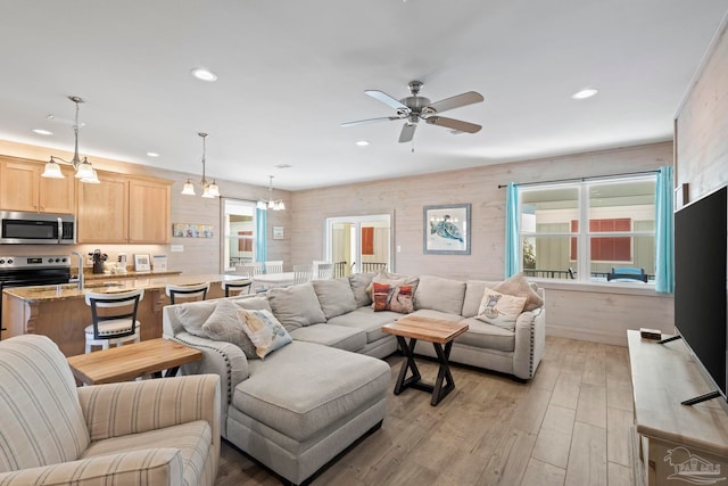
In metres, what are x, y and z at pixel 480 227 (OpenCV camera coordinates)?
(1.92, -0.26, 5.71)

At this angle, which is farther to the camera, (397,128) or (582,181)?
(582,181)

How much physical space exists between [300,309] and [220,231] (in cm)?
396

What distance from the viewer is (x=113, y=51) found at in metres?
2.30

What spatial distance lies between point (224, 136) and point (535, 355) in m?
4.16

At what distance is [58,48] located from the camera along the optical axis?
2.26 meters

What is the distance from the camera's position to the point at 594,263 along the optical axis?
4938 millimetres

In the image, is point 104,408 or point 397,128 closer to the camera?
point 104,408

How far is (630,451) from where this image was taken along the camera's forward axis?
2256 mm

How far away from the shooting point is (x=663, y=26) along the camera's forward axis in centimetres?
204

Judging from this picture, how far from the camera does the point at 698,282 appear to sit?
1.91 meters

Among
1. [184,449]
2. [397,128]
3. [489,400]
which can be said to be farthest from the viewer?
[397,128]

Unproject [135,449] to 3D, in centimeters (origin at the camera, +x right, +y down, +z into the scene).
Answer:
(-96, 87, 146)

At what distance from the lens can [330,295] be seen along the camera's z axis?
4.10 metres

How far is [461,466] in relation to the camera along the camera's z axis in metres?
2.10

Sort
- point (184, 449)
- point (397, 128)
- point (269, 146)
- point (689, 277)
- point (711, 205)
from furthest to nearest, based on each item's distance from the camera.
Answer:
point (269, 146)
point (397, 128)
point (689, 277)
point (711, 205)
point (184, 449)

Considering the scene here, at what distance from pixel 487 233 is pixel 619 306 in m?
2.00

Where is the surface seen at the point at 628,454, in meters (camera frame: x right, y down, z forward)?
(1.70, 1.36, 2.22)

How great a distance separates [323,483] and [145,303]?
3.02 metres

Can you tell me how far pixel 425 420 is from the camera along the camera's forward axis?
2633mm

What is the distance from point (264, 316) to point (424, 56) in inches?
88.7

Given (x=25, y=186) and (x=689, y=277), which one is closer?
(x=689, y=277)

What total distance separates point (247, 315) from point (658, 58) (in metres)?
3.44
